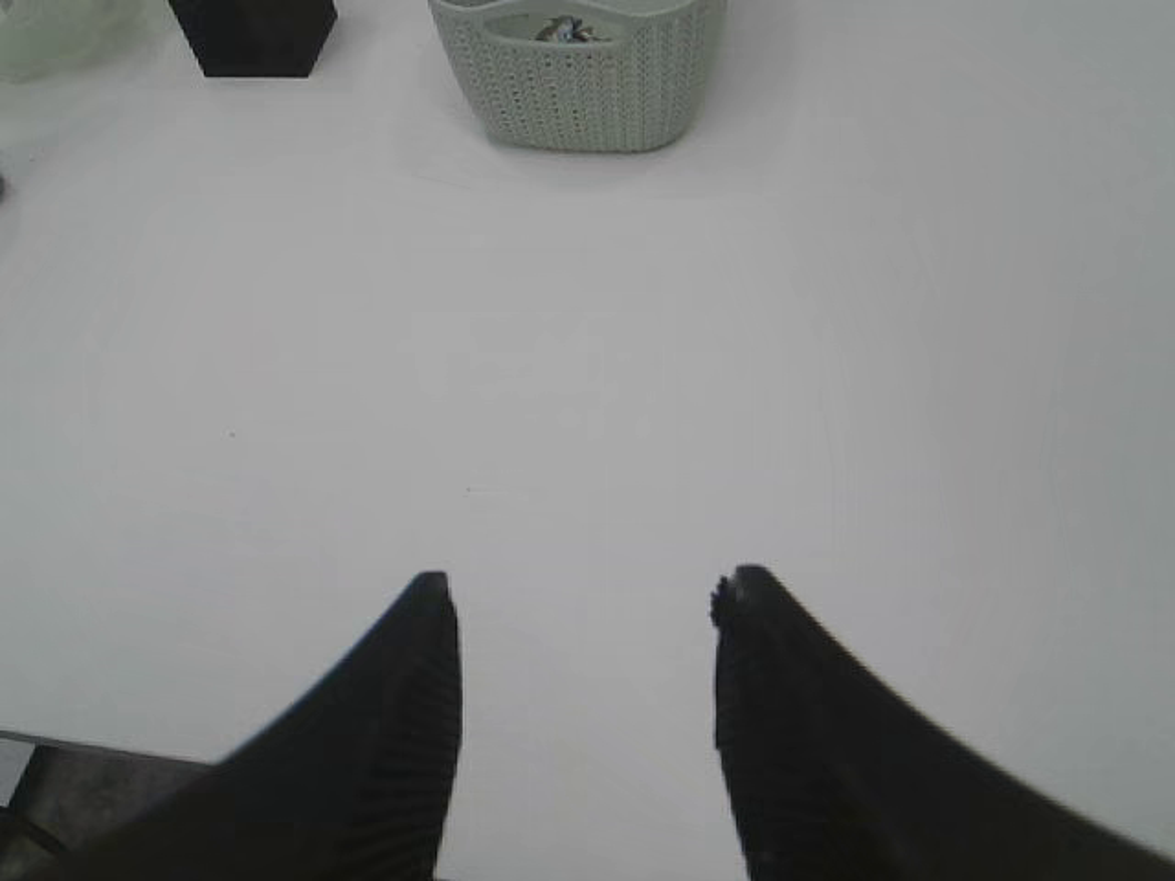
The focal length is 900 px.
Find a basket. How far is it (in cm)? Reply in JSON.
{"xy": [579, 72], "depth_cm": 45.6}
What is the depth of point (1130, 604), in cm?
33.8
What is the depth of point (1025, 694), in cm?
32.2
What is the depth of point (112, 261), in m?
0.49
